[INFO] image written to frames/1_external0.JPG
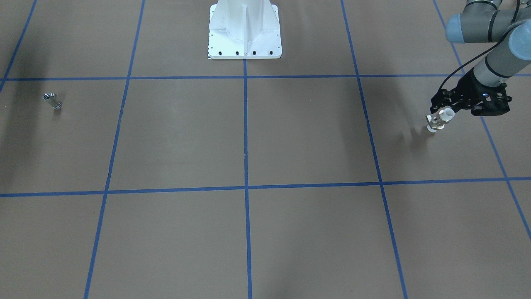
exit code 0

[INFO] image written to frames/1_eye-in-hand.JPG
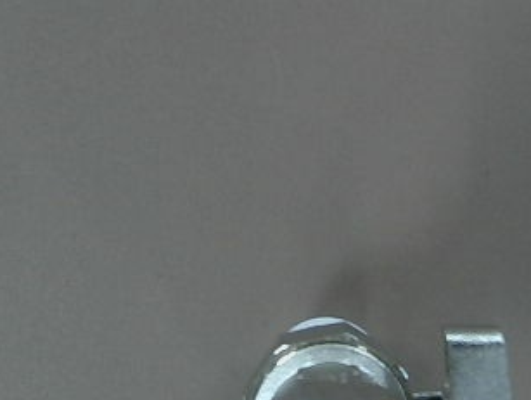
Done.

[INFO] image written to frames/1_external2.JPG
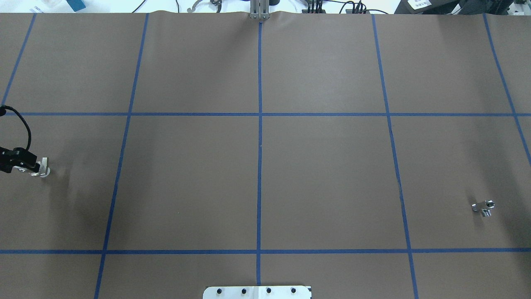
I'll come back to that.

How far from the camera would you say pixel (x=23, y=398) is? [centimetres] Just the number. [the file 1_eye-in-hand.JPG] 23.7
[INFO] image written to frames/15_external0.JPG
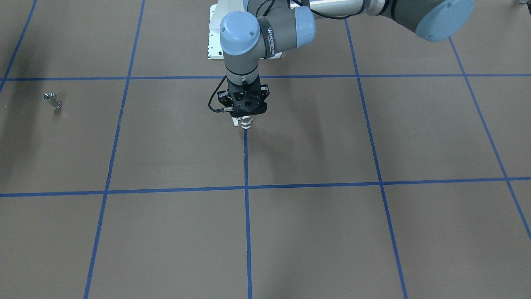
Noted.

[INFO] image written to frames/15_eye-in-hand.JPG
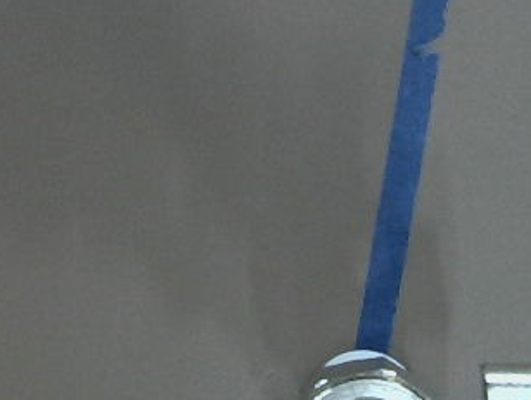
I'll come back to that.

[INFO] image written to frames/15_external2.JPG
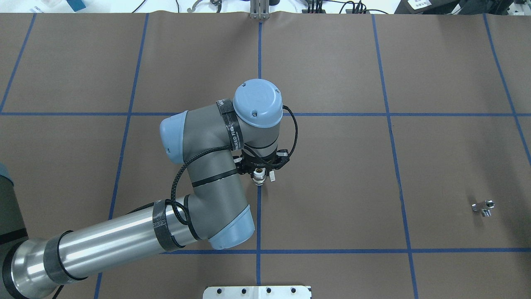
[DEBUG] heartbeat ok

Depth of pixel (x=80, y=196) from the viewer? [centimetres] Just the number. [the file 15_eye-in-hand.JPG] 23.9
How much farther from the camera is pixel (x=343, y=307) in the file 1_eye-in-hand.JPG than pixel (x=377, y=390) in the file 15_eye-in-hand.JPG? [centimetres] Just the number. 3.1
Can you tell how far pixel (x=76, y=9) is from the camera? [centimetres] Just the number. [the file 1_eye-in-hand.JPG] 22.2
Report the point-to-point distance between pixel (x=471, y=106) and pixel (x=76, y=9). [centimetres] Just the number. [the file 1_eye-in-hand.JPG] 11.2
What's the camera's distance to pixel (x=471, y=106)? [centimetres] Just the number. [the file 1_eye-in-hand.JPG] 22.0
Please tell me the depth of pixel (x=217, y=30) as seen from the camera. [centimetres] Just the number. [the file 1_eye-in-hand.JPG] 22.1
